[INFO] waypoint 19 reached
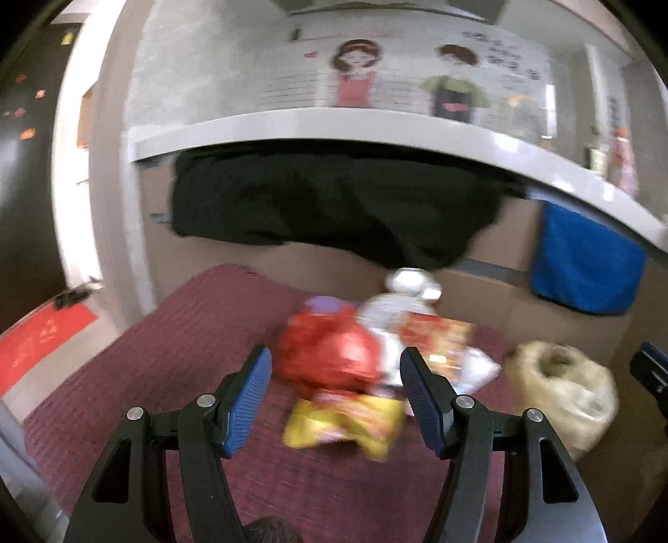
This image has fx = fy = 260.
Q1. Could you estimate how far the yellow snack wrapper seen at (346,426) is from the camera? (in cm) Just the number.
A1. 20.6

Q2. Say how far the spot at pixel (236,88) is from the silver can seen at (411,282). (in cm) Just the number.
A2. 104.1

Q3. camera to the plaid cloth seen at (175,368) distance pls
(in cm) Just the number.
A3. 28.2

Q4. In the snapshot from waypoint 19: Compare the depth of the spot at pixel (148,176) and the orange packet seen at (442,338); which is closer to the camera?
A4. orange packet seen at (442,338)

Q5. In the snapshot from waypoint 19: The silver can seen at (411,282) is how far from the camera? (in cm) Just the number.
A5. 34.2

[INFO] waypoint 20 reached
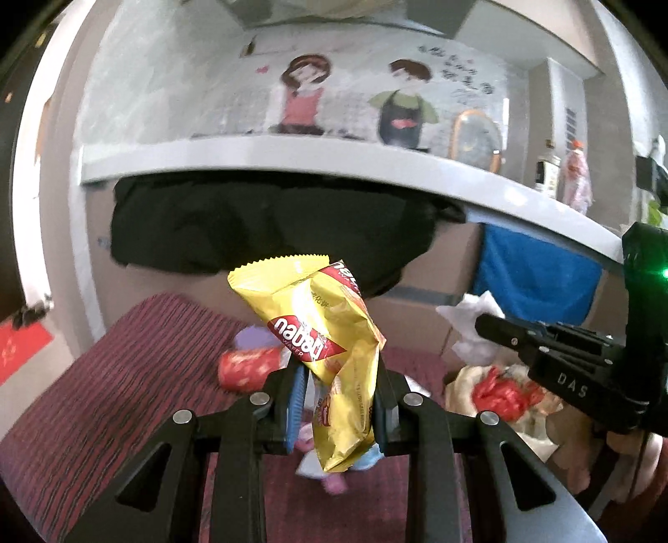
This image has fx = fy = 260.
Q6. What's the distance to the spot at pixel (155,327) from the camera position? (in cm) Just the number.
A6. 38.2

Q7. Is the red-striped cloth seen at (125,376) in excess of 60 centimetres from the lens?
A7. no

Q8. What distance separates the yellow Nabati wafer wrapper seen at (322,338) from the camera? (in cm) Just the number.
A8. 9.8

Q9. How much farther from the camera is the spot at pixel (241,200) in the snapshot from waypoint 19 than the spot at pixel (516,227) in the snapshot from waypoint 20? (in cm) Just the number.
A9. 8.2

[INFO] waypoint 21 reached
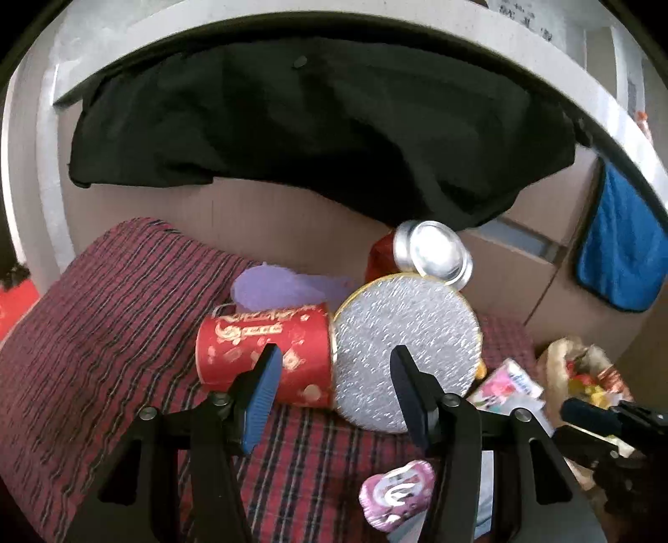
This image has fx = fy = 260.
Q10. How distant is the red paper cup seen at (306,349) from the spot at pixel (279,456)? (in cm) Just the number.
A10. 7.3

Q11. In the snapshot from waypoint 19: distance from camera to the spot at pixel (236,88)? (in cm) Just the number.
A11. 77.8

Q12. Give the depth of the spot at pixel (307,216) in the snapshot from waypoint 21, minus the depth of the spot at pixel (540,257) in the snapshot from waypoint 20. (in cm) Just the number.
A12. -8.5

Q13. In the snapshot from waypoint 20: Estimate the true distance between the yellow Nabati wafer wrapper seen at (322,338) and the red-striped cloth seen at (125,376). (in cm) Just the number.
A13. 37.1

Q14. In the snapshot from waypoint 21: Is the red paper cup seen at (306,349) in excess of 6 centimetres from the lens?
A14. yes

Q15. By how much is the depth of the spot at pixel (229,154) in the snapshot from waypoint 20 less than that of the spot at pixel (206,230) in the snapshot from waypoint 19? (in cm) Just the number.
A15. 11.7

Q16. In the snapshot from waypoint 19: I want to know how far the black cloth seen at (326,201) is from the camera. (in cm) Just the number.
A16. 39.3

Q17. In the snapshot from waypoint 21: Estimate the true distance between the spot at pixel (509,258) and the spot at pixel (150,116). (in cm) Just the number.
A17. 45.3

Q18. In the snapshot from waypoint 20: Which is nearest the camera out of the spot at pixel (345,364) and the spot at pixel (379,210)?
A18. spot at pixel (345,364)

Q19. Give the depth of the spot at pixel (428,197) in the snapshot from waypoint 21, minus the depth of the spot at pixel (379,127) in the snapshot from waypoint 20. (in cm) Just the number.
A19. -63.0

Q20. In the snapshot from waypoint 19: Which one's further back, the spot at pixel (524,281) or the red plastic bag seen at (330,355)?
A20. spot at pixel (524,281)

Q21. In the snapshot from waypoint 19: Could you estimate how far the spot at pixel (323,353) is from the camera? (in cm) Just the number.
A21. 25.0

